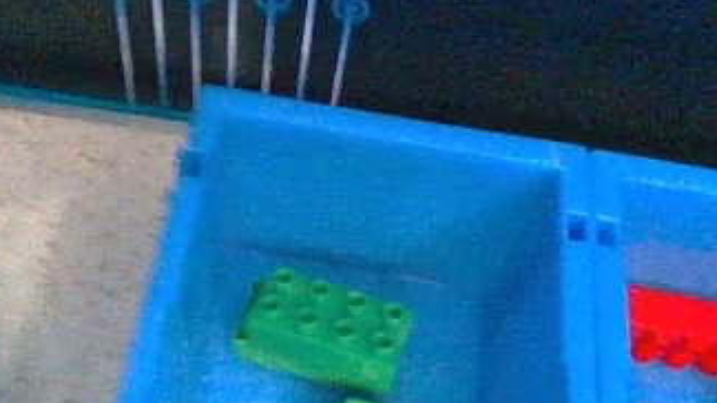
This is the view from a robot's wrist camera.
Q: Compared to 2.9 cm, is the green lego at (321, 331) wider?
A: Yep.
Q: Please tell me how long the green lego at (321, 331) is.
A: 6.8 cm.
